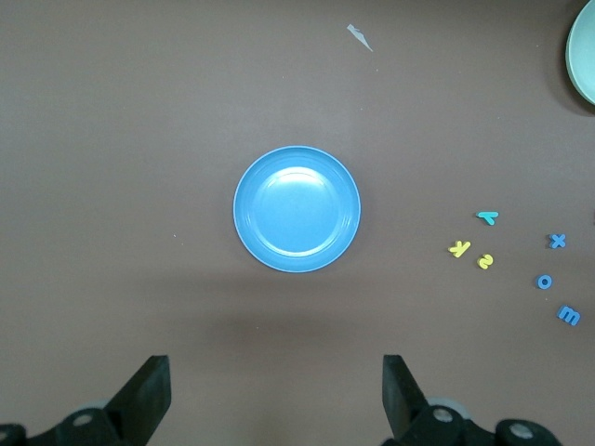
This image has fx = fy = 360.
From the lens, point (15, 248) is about 56.3 cm away.
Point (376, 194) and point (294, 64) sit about 24.4 cm from each other.
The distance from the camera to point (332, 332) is 60.9 cm.
